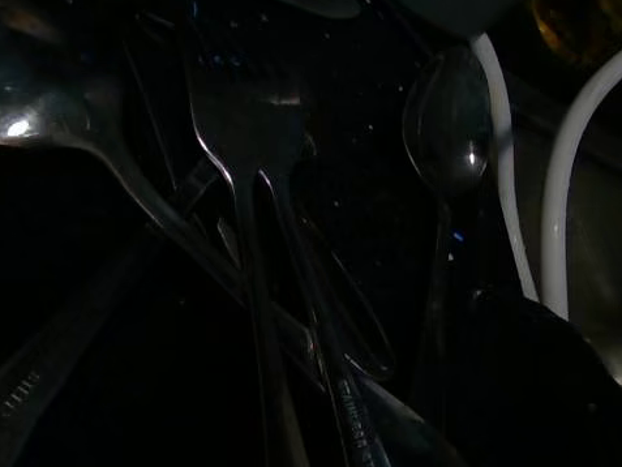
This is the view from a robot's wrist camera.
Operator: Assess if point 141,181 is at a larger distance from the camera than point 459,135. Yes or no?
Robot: no
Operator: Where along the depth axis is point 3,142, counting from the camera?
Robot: It's roughly 103 millimeters from the lens.
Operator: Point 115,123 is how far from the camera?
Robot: Roughly 111 millimeters.
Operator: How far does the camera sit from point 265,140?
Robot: The camera is 126 millimeters from point 265,140.
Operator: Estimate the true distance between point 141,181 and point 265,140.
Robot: Around 32 millimeters, point to point.
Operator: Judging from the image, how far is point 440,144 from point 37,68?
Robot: Estimated: 129 millimeters.
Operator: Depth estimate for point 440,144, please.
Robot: That's 189 millimeters.
